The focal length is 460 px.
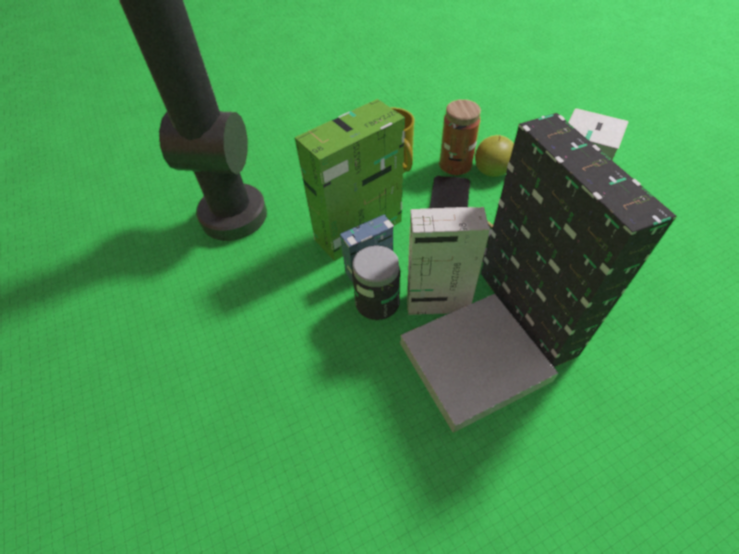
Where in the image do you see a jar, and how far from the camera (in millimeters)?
[376, 283], 616 millimeters

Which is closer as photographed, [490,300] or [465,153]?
[490,300]

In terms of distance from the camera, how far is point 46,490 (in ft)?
1.84

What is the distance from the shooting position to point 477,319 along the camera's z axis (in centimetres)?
65.6

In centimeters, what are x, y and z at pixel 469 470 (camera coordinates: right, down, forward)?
(12.2, 23.5, 55.8)

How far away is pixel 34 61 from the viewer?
122.2 cm

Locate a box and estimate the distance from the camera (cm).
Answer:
(476, 361), 61.6 cm

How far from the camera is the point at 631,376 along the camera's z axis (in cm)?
62.3

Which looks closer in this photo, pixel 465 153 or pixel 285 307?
pixel 285 307

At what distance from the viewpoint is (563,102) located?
1.02 m

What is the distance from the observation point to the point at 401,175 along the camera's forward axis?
728mm

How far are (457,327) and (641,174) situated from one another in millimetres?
517

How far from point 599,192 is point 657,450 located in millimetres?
344

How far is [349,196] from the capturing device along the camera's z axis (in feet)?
2.23

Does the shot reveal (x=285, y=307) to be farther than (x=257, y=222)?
No

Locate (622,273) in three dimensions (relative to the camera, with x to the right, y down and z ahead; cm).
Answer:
(26.2, -0.3, 47.5)

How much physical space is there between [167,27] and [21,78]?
0.93 meters

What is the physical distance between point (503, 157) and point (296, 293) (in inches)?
17.38

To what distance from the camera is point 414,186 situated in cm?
87.0
